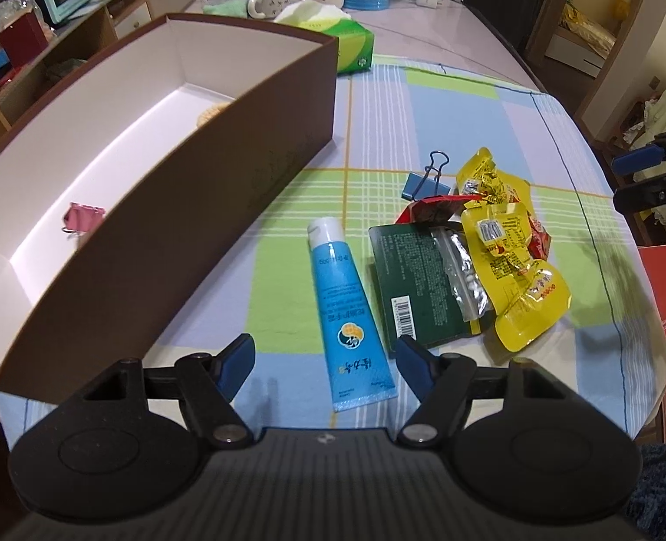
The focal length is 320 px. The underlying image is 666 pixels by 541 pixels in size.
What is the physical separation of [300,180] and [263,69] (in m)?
0.13

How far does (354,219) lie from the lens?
27.6cm

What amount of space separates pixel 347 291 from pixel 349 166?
0.447ft

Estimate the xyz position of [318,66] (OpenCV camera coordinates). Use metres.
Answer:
(-0.011, -0.159, 0.216)

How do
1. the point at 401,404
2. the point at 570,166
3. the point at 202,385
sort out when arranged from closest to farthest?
1. the point at 202,385
2. the point at 401,404
3. the point at 570,166

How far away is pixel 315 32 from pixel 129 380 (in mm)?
273

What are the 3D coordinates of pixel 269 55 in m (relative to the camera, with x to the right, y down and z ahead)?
(-0.061, -0.209, 0.259)

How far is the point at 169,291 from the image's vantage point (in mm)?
210

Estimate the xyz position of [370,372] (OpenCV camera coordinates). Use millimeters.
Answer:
(26, 71, 217)

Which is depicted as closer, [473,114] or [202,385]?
[202,385]

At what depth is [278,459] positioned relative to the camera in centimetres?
5.2

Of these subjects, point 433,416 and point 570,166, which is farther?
point 570,166

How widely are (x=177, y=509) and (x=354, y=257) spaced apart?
23.2 centimetres

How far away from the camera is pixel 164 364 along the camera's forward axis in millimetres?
215

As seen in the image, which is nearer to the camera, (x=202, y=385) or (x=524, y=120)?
(x=202, y=385)

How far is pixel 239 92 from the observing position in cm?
32.8

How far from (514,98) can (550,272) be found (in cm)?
32.9

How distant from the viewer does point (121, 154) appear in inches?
11.88

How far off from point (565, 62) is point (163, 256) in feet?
11.77

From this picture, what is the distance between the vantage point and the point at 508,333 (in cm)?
20.6

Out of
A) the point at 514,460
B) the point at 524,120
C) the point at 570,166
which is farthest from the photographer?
the point at 524,120

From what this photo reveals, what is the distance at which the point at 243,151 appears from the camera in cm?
20.3

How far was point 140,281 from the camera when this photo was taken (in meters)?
0.17
